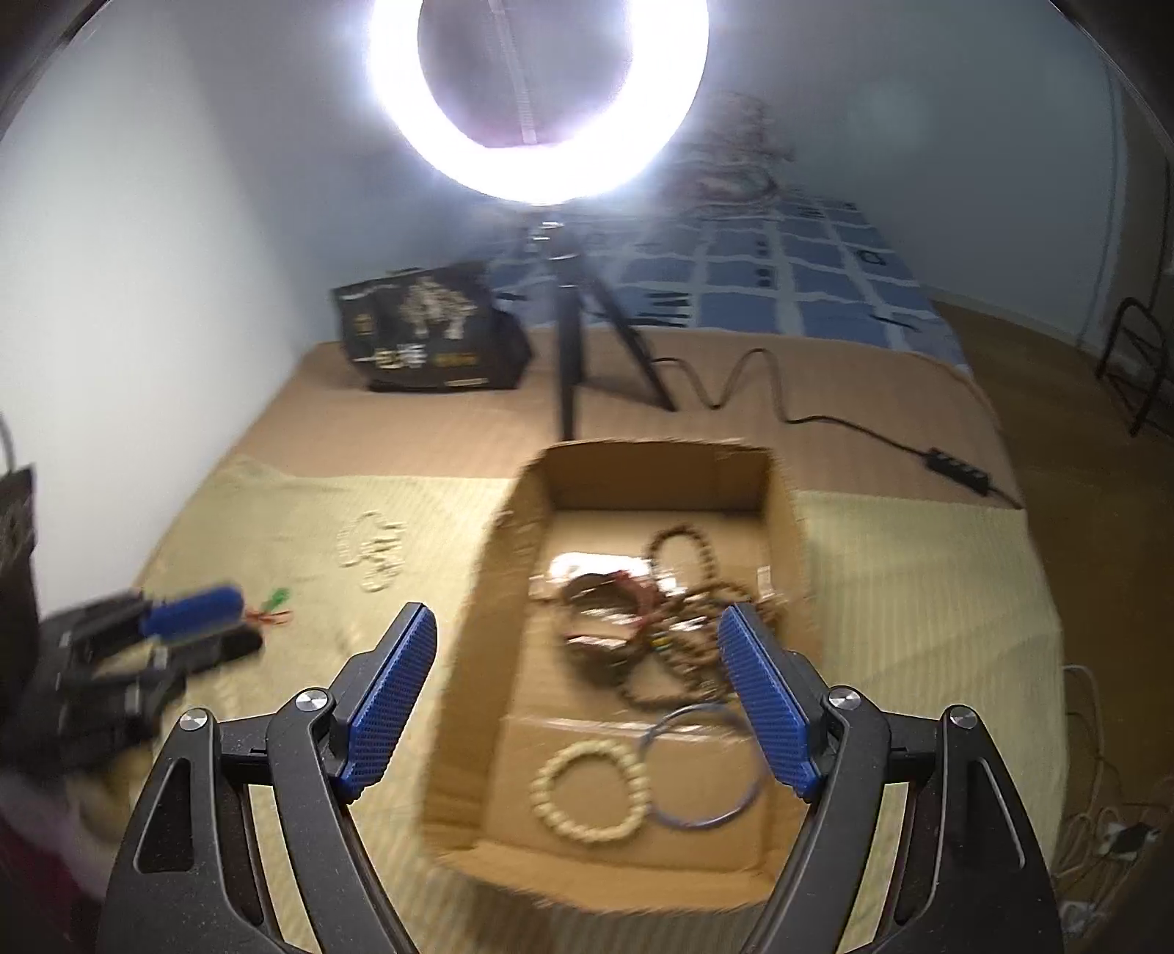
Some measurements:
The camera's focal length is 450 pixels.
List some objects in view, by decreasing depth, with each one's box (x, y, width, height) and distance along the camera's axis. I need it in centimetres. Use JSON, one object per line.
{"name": "black tripod", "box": [535, 222, 142, 219], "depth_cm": 31.6}
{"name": "cardboard box", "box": [422, 441, 398, 470], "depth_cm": 24.9}
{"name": "beige bead bracelet", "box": [531, 740, 120, 105], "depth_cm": 19.9}

